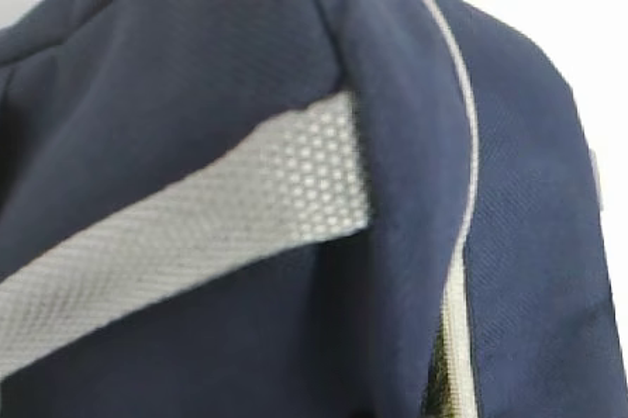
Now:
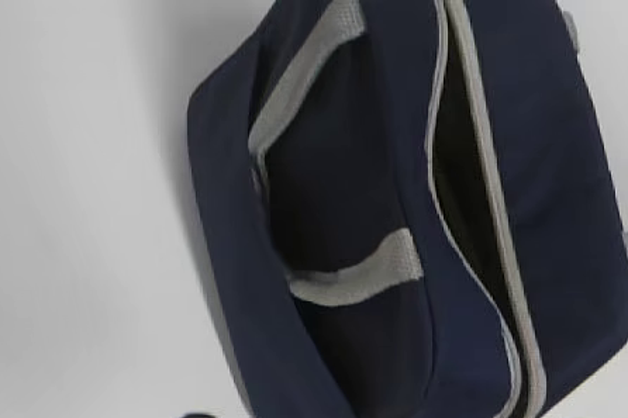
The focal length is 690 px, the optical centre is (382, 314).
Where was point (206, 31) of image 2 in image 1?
out of view
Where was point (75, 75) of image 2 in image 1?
out of view
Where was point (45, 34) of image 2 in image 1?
out of view
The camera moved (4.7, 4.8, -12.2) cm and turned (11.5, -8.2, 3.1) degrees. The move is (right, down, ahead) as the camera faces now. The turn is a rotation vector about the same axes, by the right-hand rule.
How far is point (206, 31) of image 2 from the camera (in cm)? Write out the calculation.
In image 1: out of view, so can't triangulate
Depth by eye ~ 49.1 cm
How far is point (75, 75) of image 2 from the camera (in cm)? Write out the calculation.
In image 1: out of view, so can't triangulate
Depth by eye ~ 45.4 cm
